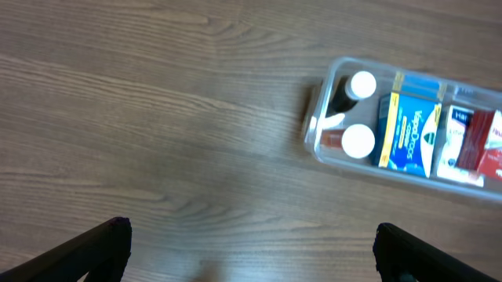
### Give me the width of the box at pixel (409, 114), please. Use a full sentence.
The real-world width of the box at pixel (409, 114) is close to 0.082 m.

